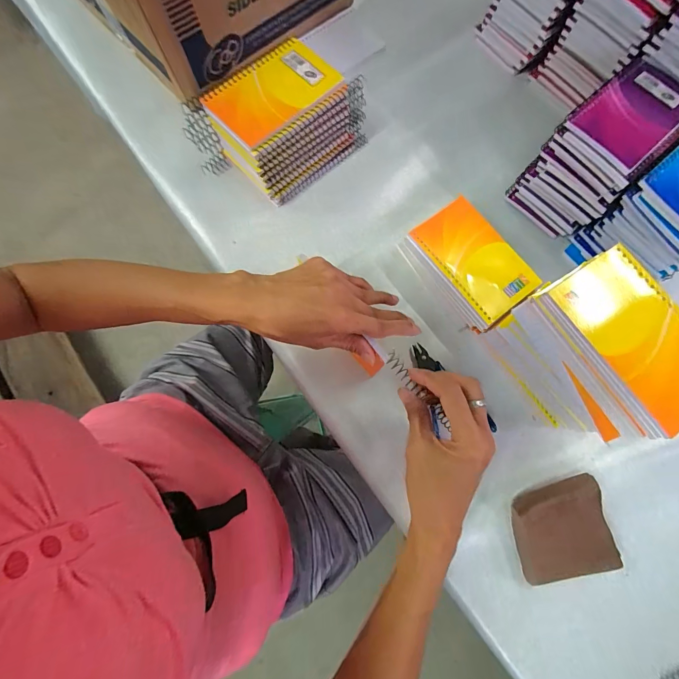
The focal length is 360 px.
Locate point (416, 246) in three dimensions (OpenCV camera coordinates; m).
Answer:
(0.087, -0.104, 0.389)

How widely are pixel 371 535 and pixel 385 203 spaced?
0.464 metres

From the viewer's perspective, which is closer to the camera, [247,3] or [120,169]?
[247,3]

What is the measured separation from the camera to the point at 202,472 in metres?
0.404

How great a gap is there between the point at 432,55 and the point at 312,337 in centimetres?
48.9

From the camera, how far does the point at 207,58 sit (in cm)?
41.6

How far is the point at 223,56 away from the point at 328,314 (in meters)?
0.378

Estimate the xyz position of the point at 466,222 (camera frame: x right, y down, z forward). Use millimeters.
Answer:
(140, -129, 379)

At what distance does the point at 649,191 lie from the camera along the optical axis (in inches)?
12.95

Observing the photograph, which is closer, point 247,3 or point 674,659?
point 674,659

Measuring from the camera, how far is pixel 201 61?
16.53 inches

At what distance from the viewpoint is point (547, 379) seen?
1.104 ft

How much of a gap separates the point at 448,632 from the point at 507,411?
1041 mm

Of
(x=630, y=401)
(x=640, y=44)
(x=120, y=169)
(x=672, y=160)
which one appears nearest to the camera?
(x=630, y=401)

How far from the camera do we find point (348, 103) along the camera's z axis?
38.9 cm

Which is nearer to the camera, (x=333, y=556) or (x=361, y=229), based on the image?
(x=361, y=229)

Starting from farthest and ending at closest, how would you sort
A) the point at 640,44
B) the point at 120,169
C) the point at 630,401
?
the point at 120,169 > the point at 640,44 > the point at 630,401

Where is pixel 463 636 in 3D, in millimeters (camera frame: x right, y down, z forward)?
(364, 850, 1074)

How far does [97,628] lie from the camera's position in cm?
19.5

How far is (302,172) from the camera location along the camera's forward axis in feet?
1.393

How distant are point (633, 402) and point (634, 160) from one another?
254mm

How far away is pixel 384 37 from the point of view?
0.506 m

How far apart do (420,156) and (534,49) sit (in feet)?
0.716
